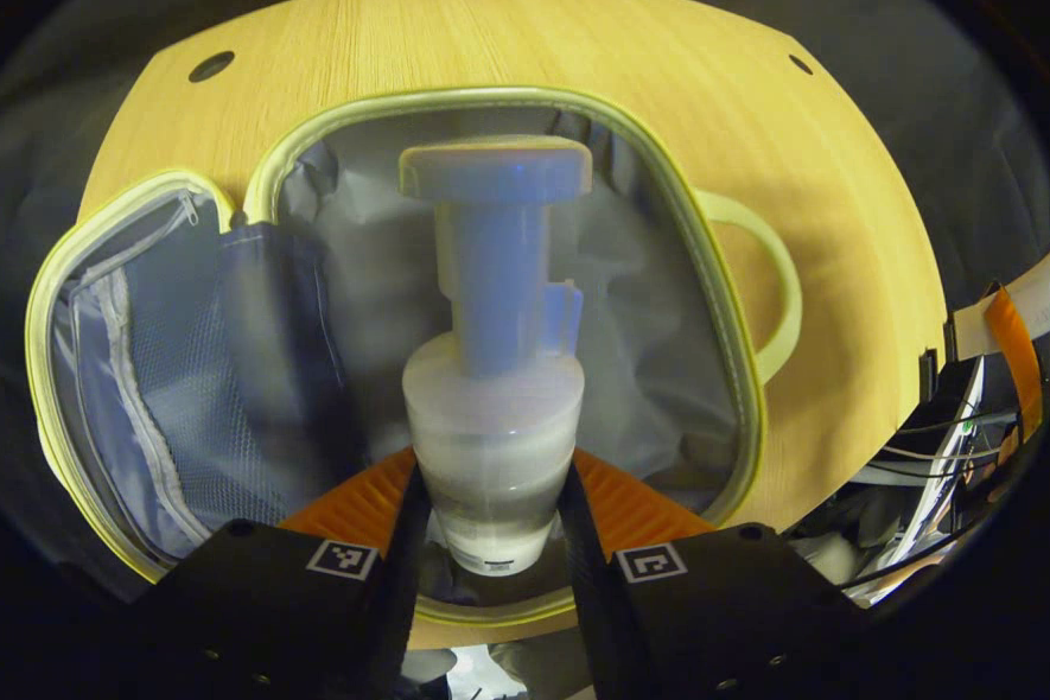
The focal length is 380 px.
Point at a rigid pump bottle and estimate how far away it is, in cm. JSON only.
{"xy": [495, 373], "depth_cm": 9.2}
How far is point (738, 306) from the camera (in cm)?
17.0
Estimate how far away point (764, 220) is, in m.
0.271
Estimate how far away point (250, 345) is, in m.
0.136
